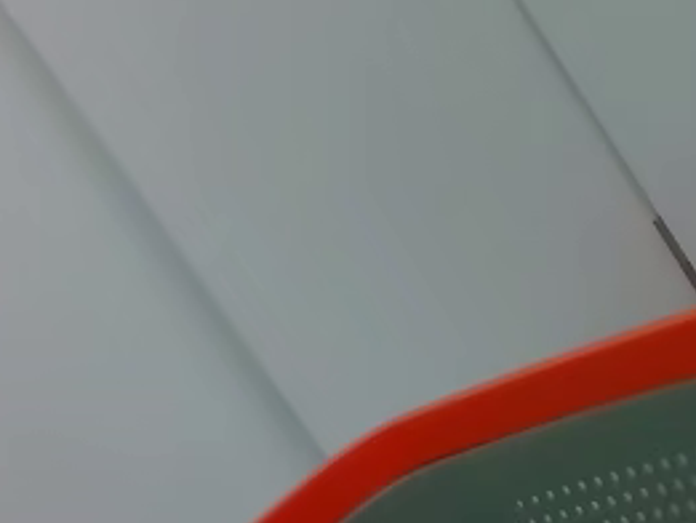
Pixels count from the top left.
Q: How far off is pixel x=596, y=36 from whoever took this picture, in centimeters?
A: 57.9
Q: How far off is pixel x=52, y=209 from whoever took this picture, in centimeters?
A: 92.0
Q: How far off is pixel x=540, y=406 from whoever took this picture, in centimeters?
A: 61.0
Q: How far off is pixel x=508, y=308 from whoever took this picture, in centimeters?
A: 72.2
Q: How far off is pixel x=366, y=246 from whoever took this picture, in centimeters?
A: 78.1
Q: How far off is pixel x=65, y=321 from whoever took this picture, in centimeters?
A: 91.7
